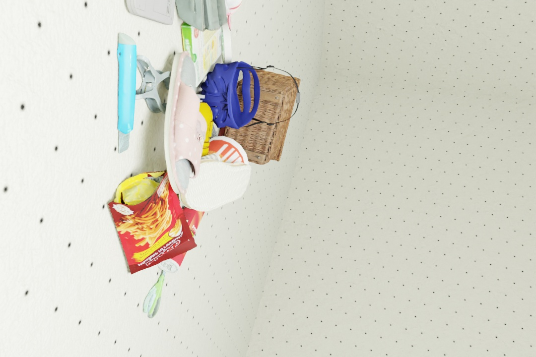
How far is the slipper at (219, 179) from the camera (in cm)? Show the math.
Edges: (188, 184), (249, 183)
True size parallel to the image plane ≈ 12.7 cm
Size in pixels = √((249 − 188)² + (184 − 183)²) = 61 px
Focal length ≈ 460 px
Distance from the camera = focal length × true size / size in pixels = 460 × 12.7 / 61 = 95.8 cm
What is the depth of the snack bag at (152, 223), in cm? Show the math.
Edges: (164, 174), (194, 248)
True size parallel to the image plane ≈ 14.2 cm
Size in pixels = √((194 − 164)² + (248 − 174)²) = 80 px
Distance from the camera = focal length × true size / size in pixels = 460 × 14.2 / 80 = 81.7 cm
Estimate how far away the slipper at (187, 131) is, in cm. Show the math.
Edges: (188, 54), (180, 194)
True size parallel to the image plane ≈ 24.6 cm
Size in pixels = √((188 − 180)² + (194 − 54)²) = 140 px
Distance from the camera = focal length × true size / size in pixels = 460 × 24.6 / 140 = 80.8 cm
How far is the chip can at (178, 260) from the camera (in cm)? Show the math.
Edges: (193, 209), (164, 272)
True size parallel to the image plane ≈ 16.0 cm
Size in pixels = √((193 − 164)² + (272 − 209)²) = 69 px
Distance from the camera = focal length × true size / size in pixels = 460 × 16.0 / 69 = 106.7 cm
